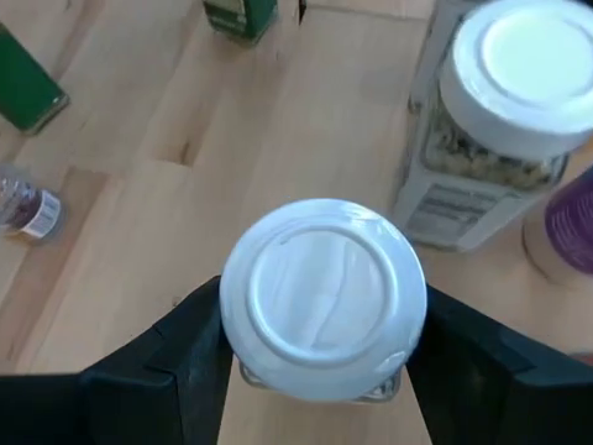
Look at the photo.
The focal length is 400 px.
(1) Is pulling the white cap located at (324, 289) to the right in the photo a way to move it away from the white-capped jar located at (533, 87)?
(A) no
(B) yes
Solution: A
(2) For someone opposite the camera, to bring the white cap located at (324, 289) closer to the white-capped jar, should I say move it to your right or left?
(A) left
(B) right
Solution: A
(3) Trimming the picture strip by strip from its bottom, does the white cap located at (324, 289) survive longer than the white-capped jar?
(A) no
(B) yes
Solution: A
